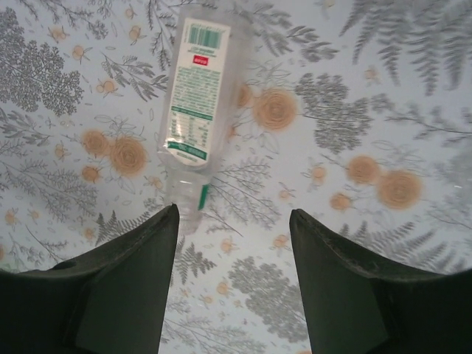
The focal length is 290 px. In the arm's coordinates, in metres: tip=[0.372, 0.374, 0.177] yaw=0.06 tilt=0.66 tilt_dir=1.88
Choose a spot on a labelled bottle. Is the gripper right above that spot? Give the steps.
Labelled bottle: at (214, 40)
Going straight down, the gripper lands at: (265, 159)
Offset right in the image ≈ -0.036 m
Offset up in the image ≈ 0.103 m
Image right, in the arm's axes = (cos(yaw), sin(yaw)) = (cos(0.06), sin(0.06)) = (0.998, 0.060)
Image up, in the arm's axes = (-sin(yaw), cos(yaw)) = (-0.060, 0.998)
Move = offset right · image right + offset up · image up = -0.036 · (0.998, 0.060) + 0.103 · (-0.060, 0.998) = (-0.042, 0.101) m
Target = tip + move = (0.372, 0.374) + (-0.042, 0.101) = (0.330, 0.475) m
Distance to move = √((-0.042)² + 0.101²) = 0.109 m
Lined up (within 0.02 m)? 0.109 ≥ 0.02, so no
